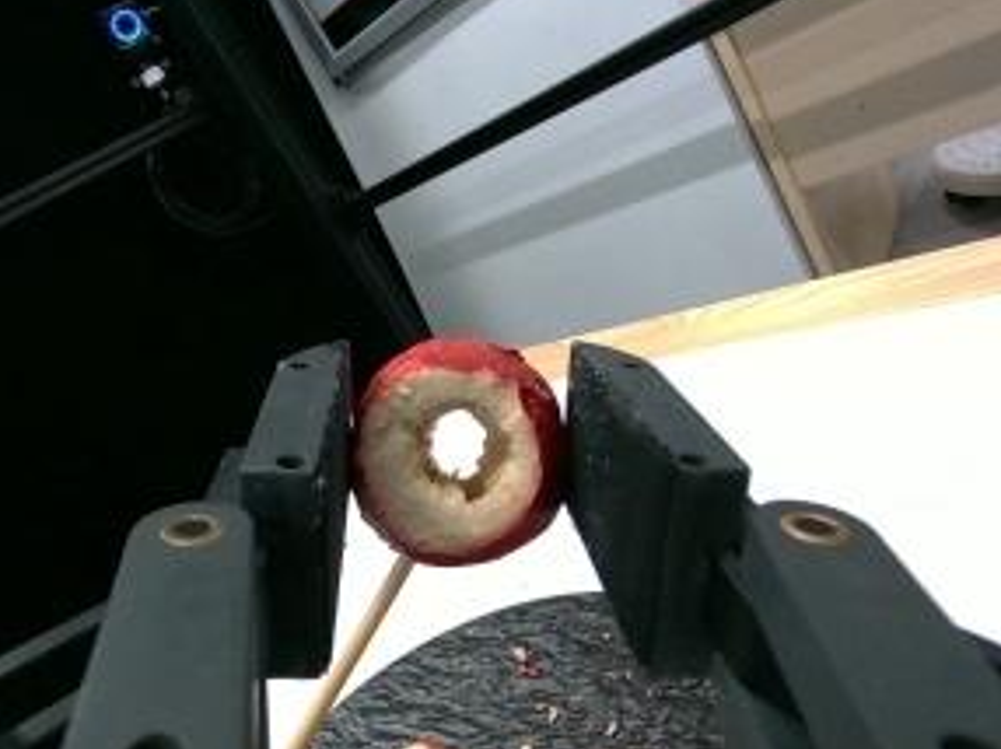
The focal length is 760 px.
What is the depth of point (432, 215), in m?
1.96
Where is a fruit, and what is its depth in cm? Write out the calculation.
Position in the image: (456, 519)
Opposite edges: (460, 337), (460, 565)
Size in the image = 565 − 337 = 228 px
Physical size ≈ 3.2 cm
Depth = focal length × physical size ÷ size in the image = 760 × 3.2 ÷ 228 = 10.7 cm
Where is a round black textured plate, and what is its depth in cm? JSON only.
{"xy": [530, 691], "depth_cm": 24.8}
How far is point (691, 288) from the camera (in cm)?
169.8
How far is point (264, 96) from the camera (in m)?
1.57
